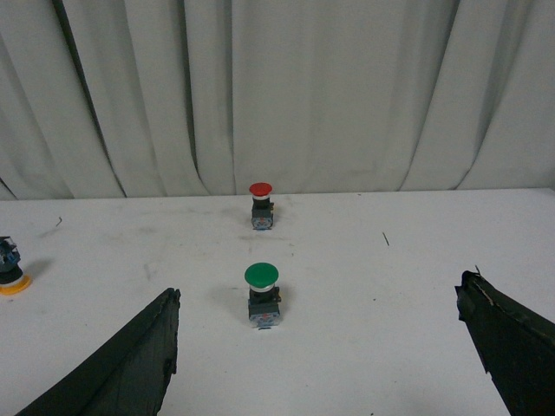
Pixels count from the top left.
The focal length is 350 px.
Suppose the green button at x=261, y=275 and the red-capped button at x=261, y=188 were shifted, keeping their distances from the camera, so it looked straight through both. Which would be in front, the red-capped button at x=261, y=188 or the green button at x=261, y=275?
A: the red-capped button B: the green button
B
In the OpenGL convention, where the camera looks down the negative z axis, which object has a z value nearer to zero, the green button at x=261, y=275 or the red-capped button at x=261, y=188?
A: the red-capped button B: the green button
B
